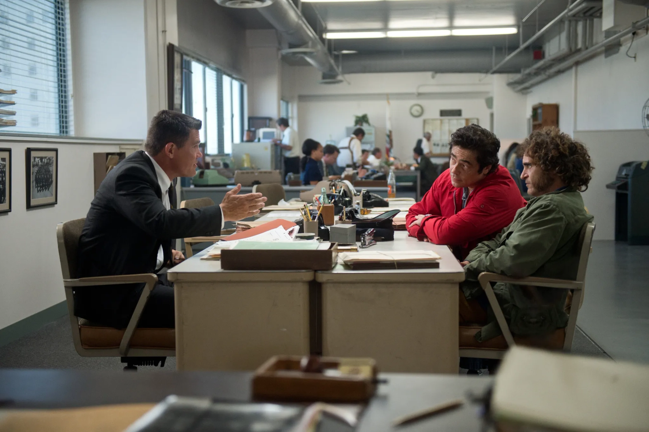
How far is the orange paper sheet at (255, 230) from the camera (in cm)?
272.5
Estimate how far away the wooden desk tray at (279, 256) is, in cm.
198.8
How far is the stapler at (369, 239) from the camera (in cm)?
258.2
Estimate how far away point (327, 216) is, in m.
3.11
